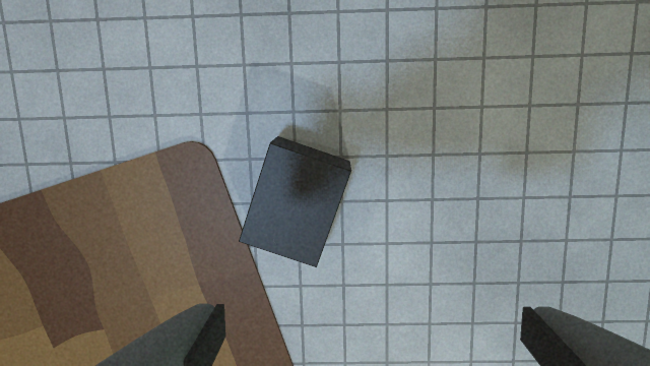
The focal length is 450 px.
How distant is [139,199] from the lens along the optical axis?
0.769 feet

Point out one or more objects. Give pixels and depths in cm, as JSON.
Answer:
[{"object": "block", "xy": [296, 201], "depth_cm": 20.5}]

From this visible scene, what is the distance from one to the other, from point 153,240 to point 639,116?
25.2cm

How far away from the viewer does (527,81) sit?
0.22 m

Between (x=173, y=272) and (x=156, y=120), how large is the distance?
8.1 centimetres

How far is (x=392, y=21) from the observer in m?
0.22

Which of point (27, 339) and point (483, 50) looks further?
point (27, 339)

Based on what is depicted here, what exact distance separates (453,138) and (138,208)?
0.17 m

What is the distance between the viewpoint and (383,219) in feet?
0.77

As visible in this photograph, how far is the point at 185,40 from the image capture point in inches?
8.65

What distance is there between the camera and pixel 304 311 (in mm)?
247

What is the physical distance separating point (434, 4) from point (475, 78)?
40 millimetres

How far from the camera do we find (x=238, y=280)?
0.794ft

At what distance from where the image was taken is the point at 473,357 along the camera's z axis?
0.822 ft

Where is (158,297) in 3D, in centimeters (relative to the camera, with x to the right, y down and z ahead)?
(-9.0, 6.2, 24.5)

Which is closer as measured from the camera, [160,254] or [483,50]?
[483,50]

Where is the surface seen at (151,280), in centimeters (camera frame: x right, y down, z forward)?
(-9.3, 5.2, 24.3)
